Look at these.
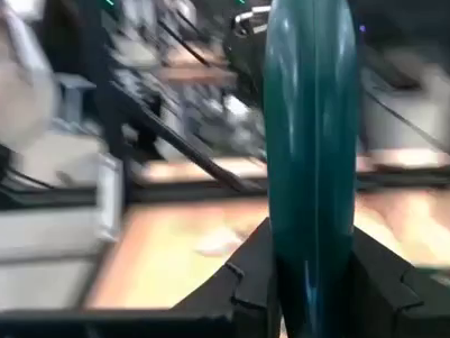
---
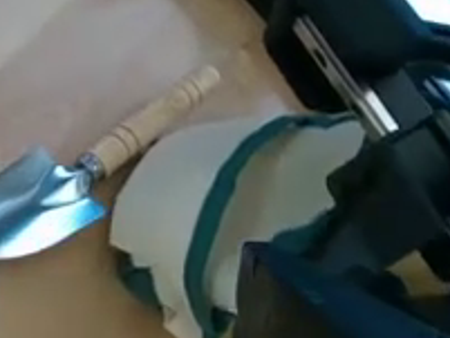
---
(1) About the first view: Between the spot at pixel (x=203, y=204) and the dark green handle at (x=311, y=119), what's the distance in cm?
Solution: 67.5 centimetres
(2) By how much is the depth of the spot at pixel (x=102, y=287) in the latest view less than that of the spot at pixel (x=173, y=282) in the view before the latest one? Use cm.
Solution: 21.3 centimetres
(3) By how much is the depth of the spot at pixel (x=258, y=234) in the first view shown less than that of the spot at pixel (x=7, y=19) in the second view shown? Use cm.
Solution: 25.3 centimetres
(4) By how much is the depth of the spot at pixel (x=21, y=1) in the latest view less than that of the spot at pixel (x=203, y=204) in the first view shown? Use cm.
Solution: 38.9 centimetres
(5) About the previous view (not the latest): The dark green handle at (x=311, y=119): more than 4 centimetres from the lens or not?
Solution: yes
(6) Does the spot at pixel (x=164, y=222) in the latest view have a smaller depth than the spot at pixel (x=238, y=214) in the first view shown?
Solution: yes
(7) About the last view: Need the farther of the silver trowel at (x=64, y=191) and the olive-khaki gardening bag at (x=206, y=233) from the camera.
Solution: the silver trowel
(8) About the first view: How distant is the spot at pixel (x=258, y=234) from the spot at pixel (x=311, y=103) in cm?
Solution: 3.5 centimetres
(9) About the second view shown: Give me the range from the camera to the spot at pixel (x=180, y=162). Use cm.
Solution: 31.6 centimetres
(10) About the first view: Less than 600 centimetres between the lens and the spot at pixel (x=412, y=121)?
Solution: yes
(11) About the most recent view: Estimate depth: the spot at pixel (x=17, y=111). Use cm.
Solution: 33.3 centimetres
